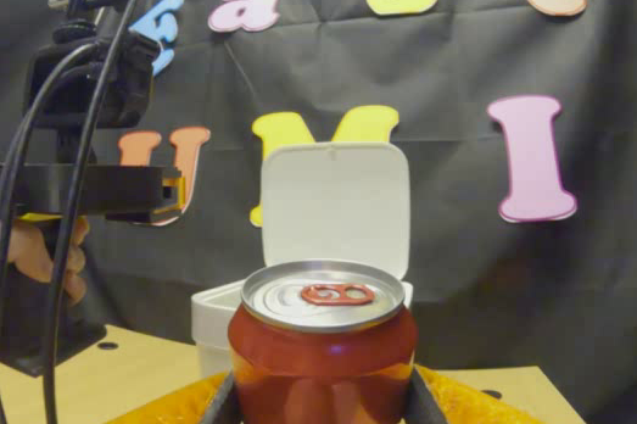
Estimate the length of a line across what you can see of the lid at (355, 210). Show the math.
True size ~ 19.2 cm
Edge pixels: (263, 210), (409, 210)
Apparent size = 409 - 263 = 146 px
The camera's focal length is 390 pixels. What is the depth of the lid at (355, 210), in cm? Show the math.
Depth = focal length * true size / apparent size = 390 * 19.2 / 146 = 51.3 cm
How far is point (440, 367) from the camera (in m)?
0.753
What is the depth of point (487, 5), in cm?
79.1
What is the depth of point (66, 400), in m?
0.502
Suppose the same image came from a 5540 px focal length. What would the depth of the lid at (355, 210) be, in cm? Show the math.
Depth = focal length * true size / apparent size = 5540 * 19.2 / 146 = 728.5 cm
